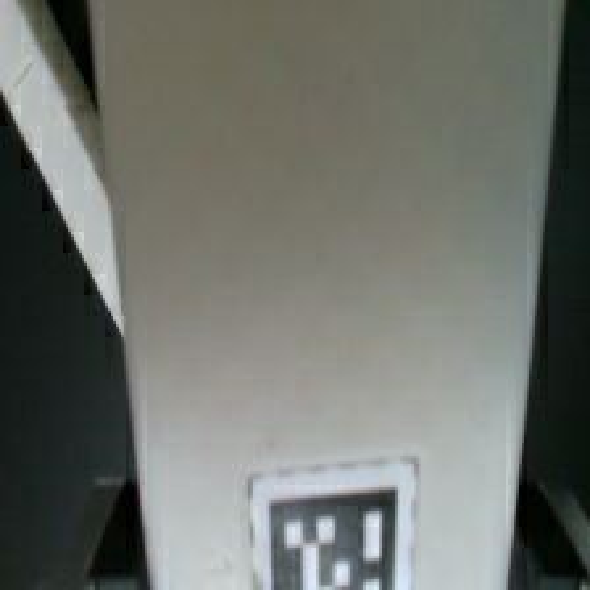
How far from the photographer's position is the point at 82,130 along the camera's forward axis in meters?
0.194

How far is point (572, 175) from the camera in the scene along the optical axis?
0.244 meters

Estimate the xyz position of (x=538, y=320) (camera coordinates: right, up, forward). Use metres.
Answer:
(0.148, -0.010, 0.259)

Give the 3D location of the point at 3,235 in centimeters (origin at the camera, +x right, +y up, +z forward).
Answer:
(-15.6, 1.6, 22.0)

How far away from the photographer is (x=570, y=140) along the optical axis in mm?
241

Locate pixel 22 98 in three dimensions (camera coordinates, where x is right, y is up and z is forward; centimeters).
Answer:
(-12.3, 4.8, 18.5)

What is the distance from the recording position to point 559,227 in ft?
0.818

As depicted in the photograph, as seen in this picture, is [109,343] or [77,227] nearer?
[77,227]

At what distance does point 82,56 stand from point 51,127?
3.2 centimetres

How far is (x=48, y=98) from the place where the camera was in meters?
0.187

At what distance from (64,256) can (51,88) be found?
6.0cm

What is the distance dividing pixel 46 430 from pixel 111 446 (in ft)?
0.121

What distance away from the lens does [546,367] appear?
0.266 m

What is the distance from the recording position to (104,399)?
243 millimetres

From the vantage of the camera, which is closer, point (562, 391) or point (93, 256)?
point (93, 256)

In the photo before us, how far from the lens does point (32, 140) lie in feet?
0.621

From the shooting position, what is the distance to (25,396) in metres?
0.238

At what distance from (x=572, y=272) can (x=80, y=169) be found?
277mm

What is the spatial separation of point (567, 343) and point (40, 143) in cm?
30.2

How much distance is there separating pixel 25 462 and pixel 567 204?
331 millimetres
